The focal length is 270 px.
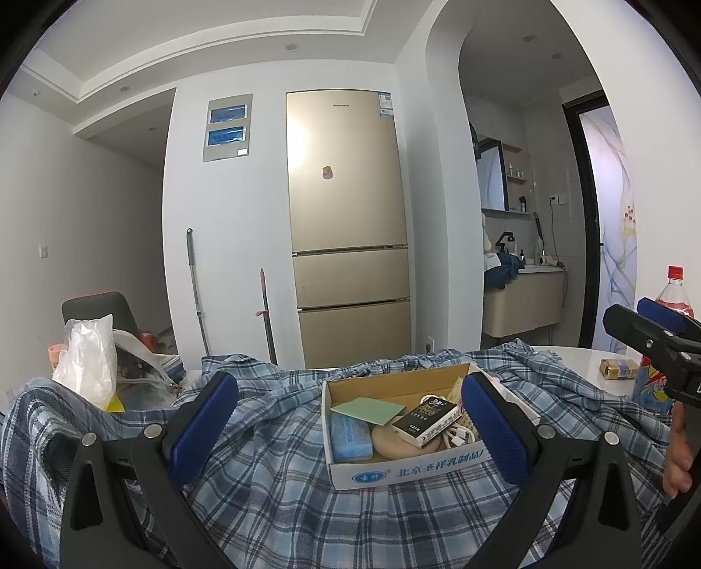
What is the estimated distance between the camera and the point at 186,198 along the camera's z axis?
1448mm

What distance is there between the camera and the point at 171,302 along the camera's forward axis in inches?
60.27

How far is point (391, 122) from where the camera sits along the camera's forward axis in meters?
1.102

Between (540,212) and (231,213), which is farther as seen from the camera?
(540,212)

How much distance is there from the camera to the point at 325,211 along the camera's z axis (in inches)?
44.41

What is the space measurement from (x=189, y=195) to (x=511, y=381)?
74.20 inches

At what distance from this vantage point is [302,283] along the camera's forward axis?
3.817 feet

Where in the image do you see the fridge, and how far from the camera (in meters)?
(348, 227), 1.155 meters

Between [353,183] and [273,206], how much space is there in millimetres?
654

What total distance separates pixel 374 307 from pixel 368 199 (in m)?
0.488

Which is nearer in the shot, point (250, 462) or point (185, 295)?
point (250, 462)

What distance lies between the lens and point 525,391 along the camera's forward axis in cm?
33.9

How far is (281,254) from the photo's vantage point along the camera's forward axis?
160.8cm

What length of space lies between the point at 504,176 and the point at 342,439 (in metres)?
2.222

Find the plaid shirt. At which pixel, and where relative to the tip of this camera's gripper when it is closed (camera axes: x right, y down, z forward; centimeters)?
[280,503], offset (-6.7, 16.4, 6.3)

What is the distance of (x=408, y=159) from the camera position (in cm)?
164.9

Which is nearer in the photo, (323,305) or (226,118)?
(323,305)

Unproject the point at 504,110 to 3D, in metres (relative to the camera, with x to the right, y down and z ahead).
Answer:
(1.362, -1.647, 1.676)

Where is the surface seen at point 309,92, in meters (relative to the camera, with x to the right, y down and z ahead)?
(-0.201, -0.977, 1.016)
